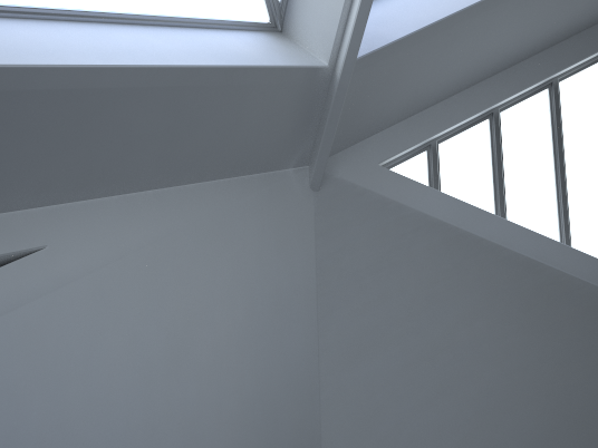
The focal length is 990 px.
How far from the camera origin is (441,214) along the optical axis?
17339 millimetres

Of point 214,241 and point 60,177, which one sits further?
point 214,241

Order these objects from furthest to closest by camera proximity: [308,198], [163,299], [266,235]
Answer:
1. [308,198]
2. [266,235]
3. [163,299]

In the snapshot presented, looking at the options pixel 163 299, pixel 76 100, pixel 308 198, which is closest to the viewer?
pixel 76 100

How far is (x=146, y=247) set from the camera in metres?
12.9

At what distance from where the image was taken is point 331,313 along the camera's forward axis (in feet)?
53.8

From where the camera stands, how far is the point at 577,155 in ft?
62.5

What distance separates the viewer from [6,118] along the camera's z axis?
10.4 meters

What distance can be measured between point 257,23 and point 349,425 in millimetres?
6539

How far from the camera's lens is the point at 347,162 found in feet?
56.1

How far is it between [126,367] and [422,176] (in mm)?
7771

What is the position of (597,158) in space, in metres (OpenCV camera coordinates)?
(5.71, -1.24, 19.16)

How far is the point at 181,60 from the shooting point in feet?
40.5

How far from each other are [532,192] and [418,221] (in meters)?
2.75

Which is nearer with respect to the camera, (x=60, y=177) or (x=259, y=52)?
(x=60, y=177)

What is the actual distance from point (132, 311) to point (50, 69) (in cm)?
346

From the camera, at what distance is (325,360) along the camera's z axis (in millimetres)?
16183

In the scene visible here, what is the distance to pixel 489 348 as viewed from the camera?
17.0m

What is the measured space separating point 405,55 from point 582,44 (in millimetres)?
4558

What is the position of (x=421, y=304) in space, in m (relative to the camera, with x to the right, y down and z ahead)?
(2.08, 1.38, 16.86)

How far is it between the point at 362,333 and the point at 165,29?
6.20 metres

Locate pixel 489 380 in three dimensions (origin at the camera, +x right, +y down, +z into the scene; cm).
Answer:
(325, 268, 1687)

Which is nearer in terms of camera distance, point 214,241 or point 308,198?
point 214,241
